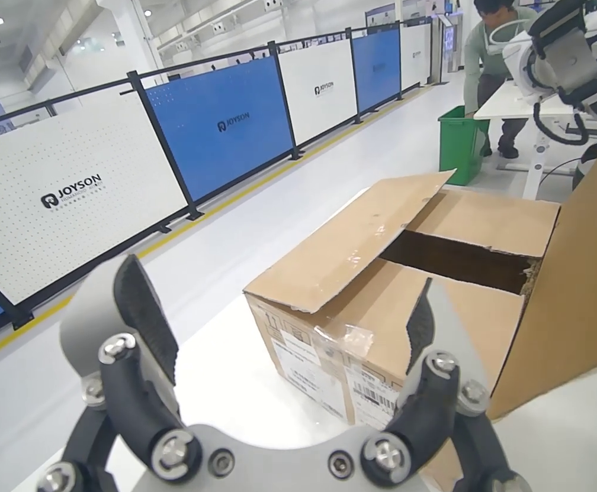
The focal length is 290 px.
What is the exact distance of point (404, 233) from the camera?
14.25 inches

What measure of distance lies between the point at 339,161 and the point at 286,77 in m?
1.028

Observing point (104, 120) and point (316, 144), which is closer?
point (104, 120)

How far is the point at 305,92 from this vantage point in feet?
10.541

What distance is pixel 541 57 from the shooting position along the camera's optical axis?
31.0 cm

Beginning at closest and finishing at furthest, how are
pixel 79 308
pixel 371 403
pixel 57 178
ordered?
pixel 79 308
pixel 371 403
pixel 57 178

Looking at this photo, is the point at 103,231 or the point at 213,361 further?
the point at 103,231

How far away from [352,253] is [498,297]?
0.427 feet

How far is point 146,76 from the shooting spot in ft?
6.722

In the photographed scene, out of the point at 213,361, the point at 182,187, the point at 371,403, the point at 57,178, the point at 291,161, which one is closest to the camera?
the point at 371,403

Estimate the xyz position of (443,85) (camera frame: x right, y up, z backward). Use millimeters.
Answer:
(2436, 2705, -4963)

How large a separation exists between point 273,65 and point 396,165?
1.561 metres

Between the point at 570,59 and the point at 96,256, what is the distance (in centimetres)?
255.7

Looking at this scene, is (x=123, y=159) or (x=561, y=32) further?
(x=123, y=159)

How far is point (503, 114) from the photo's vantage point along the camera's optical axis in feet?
4.471

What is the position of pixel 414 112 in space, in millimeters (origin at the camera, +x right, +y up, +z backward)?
(1507, 1744, -3852)

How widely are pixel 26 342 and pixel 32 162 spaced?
1.142 metres

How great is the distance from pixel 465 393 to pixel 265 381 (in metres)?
0.356

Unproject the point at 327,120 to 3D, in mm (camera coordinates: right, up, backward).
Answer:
(356, 1533, -3590)

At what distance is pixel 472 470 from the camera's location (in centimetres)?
6.9

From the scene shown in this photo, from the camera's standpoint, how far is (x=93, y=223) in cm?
198.4

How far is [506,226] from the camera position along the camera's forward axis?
0.318m

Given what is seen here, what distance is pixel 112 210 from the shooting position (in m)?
2.068
